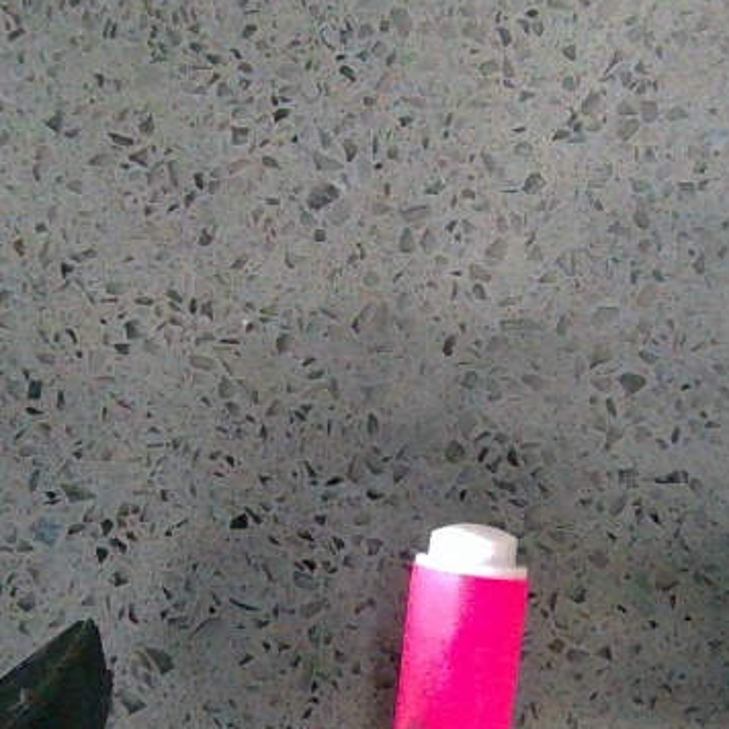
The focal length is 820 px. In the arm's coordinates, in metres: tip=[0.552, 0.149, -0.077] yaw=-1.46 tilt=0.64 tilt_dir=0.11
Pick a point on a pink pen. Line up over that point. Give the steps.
Pink pen: at (467, 601)
Spot straight below the gripper: (424, 648)
Error right in the image ≈ 0.005 m
Error up in the image ≈ 0.006 m
Image right, in the arm's axes = (cos(yaw), sin(yaw)) = (cos(-1.46), sin(-1.46)) = (0.111, -0.994)
Image up, in the arm's axes = (-sin(yaw), cos(yaw)) = (0.994, 0.111)
Move = error right × image right + error up × image up = 0.005 × (0.111, -0.994) + 0.006 × (0.994, 0.111) = (0.007, -0.004) m
New position = tip + move = (0.552, 0.149) + (0.007, -0.004) = (0.559, 0.145) m
Length of the move = √(0.007² + (-0.004)²) = 0.008 m
Lined up to begin with (within 0.02 m)? 0.008 < 0.02, so yes
